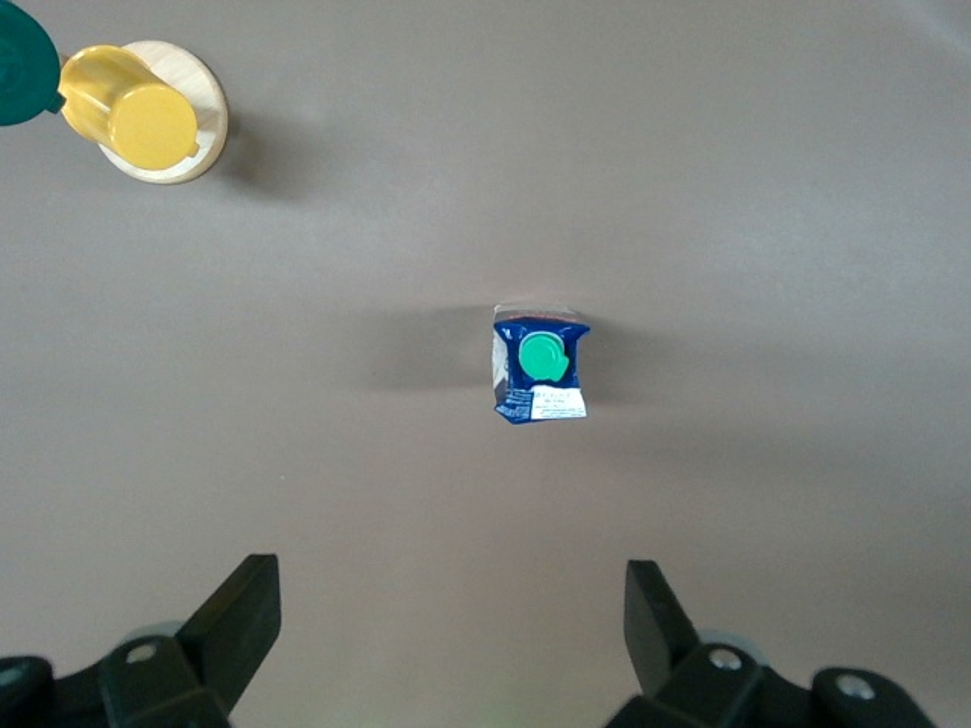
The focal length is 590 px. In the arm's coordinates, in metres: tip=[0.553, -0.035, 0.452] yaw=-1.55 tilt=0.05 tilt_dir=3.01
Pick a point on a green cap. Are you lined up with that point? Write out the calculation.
Green cap: at (543, 360)
Where the gripper would land: (483, 371)
Error right in the image ≈ 0.047 m
Error up in the image ≈ 0.035 m
Image right, in the arm's axes = (cos(yaw), sin(yaw)) = (cos(-1.55), sin(-1.55)) = (0.021, -1.000)
Image up, in the arm's axes = (-sin(yaw), cos(yaw)) = (1.000, 0.021)
Move = error right * image right + error up * image up = 0.047 * (0.021, -1.000) + 0.035 * (1.000, 0.021) = (0.036, -0.046) m
Goal = tip + move = (0.553, -0.035) + (0.036, -0.046) = (0.589, -0.081) m
Length of the move = sqrt(0.036^2 + (-0.046)^2) = 0.058 m
Lined up (within 0.02 m)? 0.058 >= 0.02, so no
